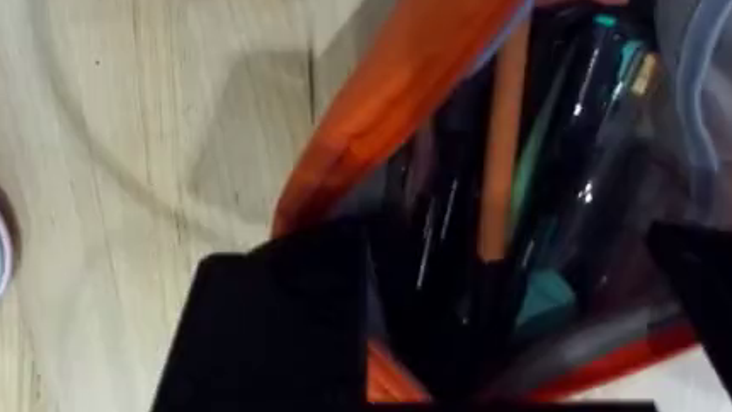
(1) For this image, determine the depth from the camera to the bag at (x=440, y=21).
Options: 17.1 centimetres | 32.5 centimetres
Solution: 17.1 centimetres
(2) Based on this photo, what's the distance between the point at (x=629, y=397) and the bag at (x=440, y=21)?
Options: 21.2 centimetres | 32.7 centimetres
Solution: 21.2 centimetres
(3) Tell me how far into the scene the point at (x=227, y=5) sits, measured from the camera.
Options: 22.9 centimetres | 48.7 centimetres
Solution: 22.9 centimetres
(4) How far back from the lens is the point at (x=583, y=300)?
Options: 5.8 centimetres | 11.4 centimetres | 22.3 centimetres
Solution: 22.3 centimetres
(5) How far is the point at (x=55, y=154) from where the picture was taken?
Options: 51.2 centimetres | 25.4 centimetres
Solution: 25.4 centimetres
